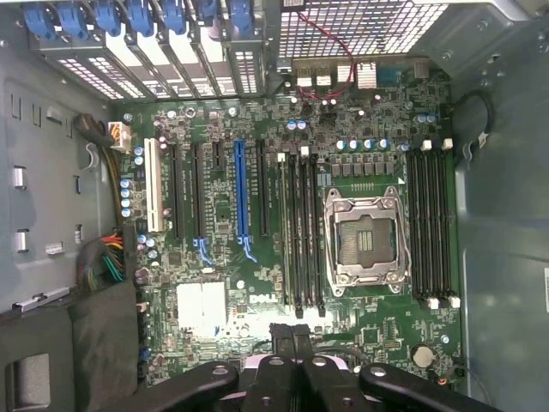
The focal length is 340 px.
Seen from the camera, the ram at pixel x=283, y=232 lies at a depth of 13 inches.
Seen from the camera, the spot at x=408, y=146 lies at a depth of 13 inches.
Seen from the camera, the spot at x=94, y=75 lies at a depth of 10 inches.
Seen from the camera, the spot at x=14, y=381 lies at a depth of 7 inches.
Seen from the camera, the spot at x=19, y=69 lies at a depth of 8 inches.
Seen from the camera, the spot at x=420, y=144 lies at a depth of 12 inches.
